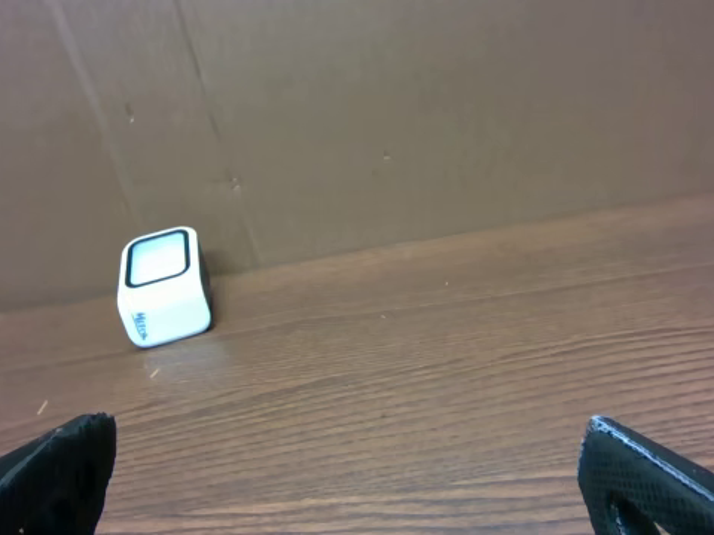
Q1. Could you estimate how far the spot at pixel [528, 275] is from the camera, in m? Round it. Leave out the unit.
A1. 0.51

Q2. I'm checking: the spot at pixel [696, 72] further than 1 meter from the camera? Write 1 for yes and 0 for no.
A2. 0

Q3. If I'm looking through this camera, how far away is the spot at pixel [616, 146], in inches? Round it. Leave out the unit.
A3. 23

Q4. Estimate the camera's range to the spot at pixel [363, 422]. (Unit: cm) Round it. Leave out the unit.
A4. 36

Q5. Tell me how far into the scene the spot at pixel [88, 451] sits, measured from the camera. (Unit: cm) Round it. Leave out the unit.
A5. 9

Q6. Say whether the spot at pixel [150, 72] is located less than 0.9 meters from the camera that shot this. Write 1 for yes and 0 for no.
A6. 1

